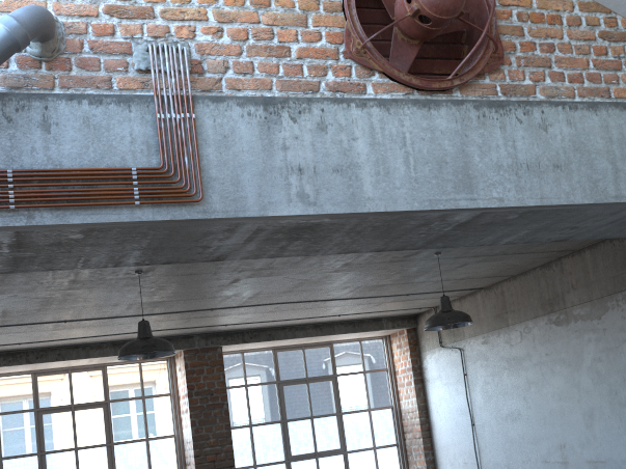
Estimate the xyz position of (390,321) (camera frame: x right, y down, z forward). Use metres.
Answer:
(1.19, 1.32, 13.97)

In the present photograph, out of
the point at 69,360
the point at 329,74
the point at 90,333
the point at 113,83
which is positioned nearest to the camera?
the point at 113,83

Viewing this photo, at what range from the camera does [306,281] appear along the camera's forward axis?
32.4 feet

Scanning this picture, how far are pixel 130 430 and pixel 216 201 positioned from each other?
9190 millimetres

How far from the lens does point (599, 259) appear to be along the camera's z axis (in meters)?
9.71

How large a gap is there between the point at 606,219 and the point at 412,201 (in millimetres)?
1716

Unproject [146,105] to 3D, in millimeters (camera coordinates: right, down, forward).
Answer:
(-843, -658, 4821)

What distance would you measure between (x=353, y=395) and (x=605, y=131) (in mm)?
9326

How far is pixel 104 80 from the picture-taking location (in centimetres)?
490

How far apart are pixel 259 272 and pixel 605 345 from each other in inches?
150

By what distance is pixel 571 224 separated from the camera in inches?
242

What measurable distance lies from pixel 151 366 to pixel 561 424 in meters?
6.07

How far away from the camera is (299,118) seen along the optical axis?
5074 mm

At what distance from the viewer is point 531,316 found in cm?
1104

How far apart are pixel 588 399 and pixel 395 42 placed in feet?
19.3

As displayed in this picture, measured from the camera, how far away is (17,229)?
14.9 ft

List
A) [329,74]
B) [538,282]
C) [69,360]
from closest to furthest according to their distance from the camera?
[329,74], [538,282], [69,360]

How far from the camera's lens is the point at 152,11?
5.07 metres

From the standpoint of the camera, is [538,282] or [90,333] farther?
[90,333]

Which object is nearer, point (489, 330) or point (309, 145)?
point (309, 145)

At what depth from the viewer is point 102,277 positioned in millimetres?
8295

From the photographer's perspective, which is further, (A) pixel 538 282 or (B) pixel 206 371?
(B) pixel 206 371

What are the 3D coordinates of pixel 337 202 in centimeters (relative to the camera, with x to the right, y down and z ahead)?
(14, -17, 502)
